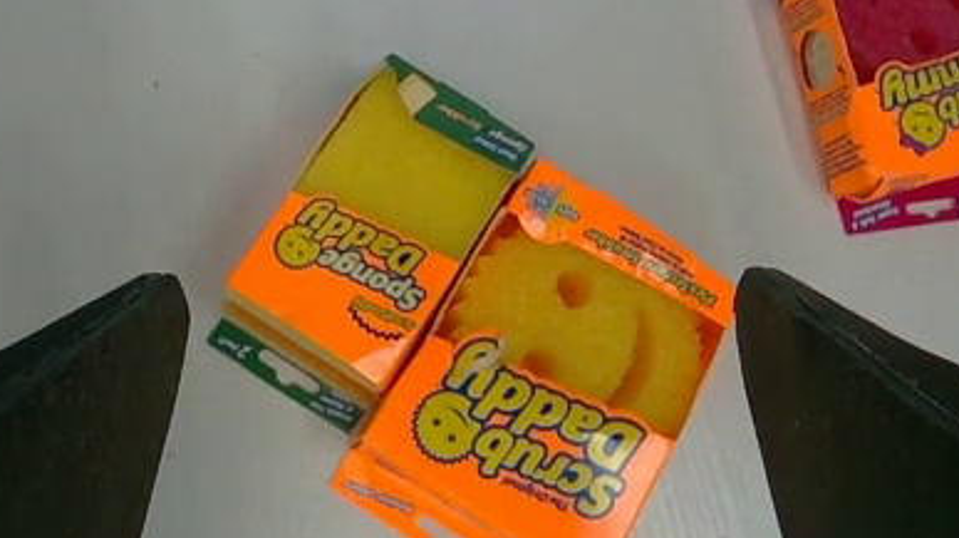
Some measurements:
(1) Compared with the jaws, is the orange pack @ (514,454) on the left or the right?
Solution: right
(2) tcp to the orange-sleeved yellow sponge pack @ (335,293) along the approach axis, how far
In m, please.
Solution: 0.113
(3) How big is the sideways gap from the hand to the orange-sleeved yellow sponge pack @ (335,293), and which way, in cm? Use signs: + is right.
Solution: -4.4
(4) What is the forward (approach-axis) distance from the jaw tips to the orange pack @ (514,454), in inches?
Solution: 2.7
